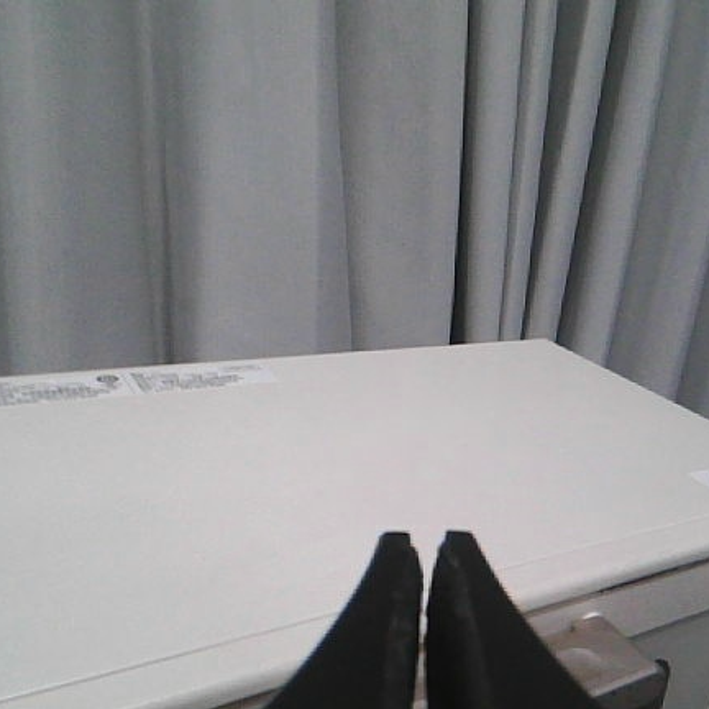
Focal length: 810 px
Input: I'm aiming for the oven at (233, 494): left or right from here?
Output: left
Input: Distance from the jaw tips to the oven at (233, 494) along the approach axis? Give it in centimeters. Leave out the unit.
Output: 14.2
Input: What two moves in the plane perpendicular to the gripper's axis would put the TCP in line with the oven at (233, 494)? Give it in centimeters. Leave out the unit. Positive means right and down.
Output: [-6.3, 6.5]
